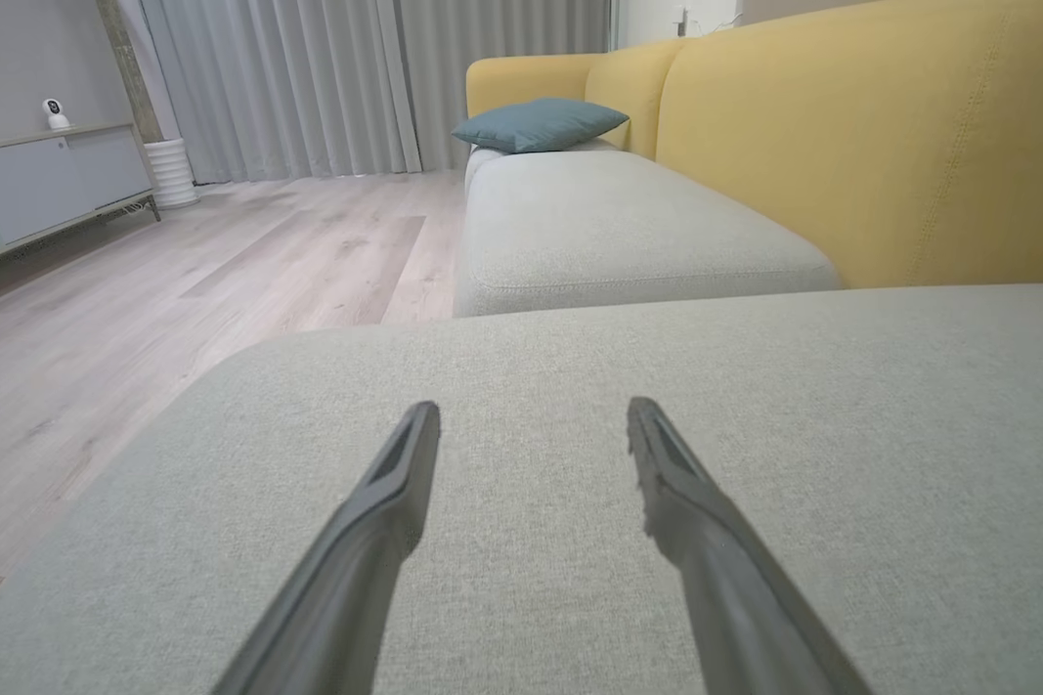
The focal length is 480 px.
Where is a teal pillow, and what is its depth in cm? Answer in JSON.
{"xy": [550, 123], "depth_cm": 160.4}
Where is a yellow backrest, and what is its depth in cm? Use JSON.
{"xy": [928, 128], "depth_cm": 57.1}
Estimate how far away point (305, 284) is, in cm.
160.5
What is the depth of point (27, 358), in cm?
123.8
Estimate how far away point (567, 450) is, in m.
0.288
